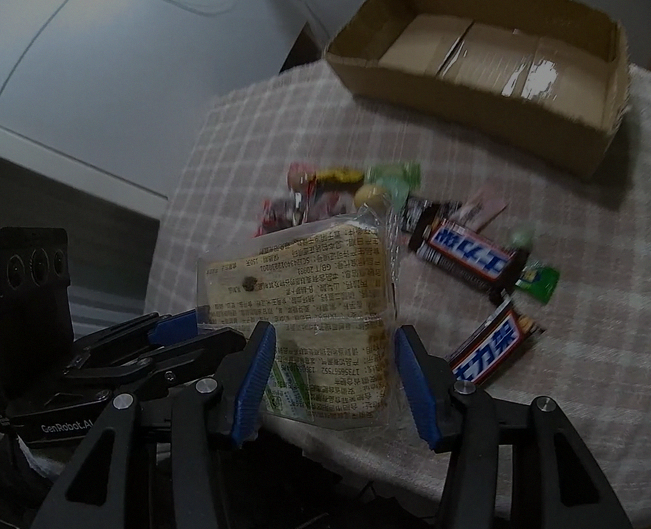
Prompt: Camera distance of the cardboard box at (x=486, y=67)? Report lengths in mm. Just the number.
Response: 192

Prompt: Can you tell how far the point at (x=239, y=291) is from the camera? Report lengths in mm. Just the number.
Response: 138

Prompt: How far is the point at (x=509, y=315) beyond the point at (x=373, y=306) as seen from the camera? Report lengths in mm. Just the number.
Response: 38

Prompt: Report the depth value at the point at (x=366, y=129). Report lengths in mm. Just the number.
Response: 255

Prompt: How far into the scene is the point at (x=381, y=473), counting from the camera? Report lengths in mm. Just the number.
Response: 175

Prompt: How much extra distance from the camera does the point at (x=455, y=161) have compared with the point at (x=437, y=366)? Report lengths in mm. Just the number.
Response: 115

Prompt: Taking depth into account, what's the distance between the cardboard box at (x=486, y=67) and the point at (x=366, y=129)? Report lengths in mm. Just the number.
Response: 137

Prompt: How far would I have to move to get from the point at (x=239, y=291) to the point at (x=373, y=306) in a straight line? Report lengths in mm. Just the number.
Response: 68

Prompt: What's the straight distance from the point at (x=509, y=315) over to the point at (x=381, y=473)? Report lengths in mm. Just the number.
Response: 148

